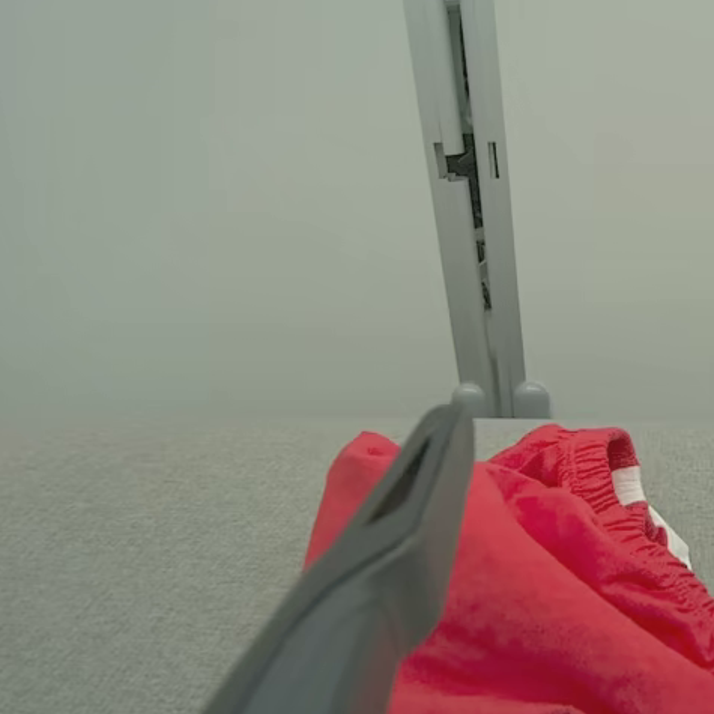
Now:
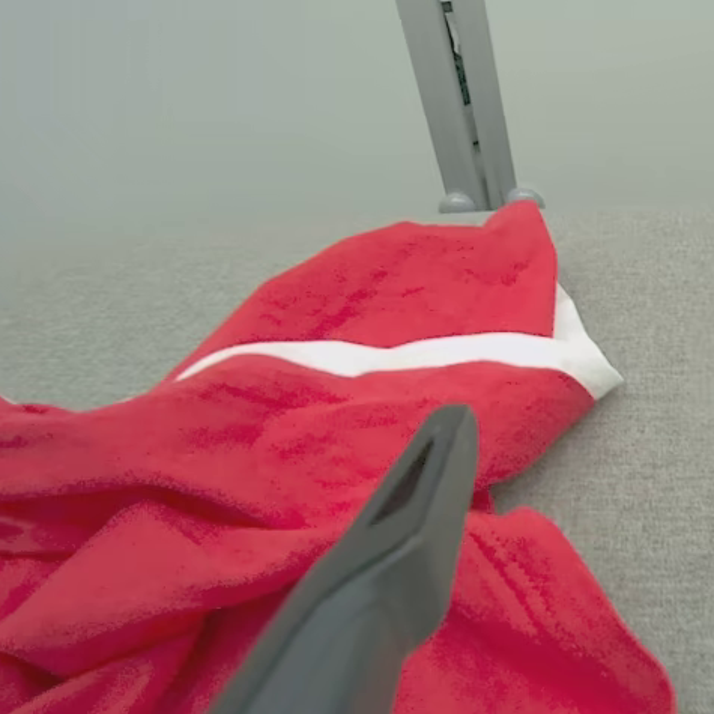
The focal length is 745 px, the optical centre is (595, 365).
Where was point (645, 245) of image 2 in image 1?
[661, 469]
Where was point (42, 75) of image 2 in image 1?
[102, 260]
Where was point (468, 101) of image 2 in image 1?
[488, 309]
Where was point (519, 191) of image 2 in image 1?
[527, 385]
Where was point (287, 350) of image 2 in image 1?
hidden
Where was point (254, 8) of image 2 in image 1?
[308, 220]
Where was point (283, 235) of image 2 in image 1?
[336, 436]
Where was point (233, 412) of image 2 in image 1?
hidden
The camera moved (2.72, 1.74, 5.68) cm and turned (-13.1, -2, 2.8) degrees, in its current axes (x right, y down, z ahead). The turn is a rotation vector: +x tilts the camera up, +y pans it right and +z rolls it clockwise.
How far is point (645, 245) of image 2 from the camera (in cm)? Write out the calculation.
In image 1: (661, 469)
Lens distortion: small
With the camera's turn undone = (661, 469) rotated by (13.1, 2, -2.8) degrees = (688, 294)
Disparity in y = 294 - 245 = 49 px
Pixels from centre = 294 - 365 = -71 px
Depth = (focal length * move down - pixels from centre * move ahead) / disparity = (745 * 1.74 - (-71) * 5.68) / 49 = (1296.3 - (-403.28)) / 49 = 1699.58 / 49 = 34.7 cm
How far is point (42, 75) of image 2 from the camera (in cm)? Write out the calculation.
In image 1: (102, 260)
Lens distortion: too large to triangulate
Depth by eye ≈ 72.4 cm
